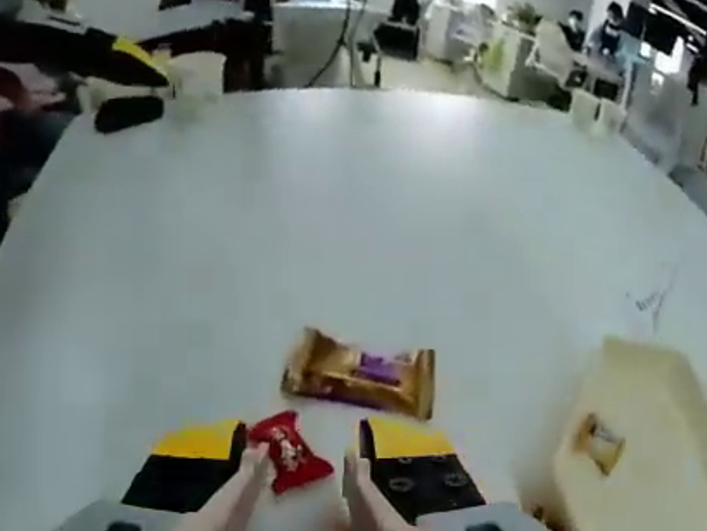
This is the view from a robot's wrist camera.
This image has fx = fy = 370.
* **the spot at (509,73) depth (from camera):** 3.10 metres
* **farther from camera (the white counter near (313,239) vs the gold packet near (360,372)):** the white counter
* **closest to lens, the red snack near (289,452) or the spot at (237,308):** the red snack near (289,452)
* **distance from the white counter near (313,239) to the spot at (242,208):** 0.07 metres
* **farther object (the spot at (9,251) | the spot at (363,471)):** the spot at (9,251)
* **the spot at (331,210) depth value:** 0.32 metres
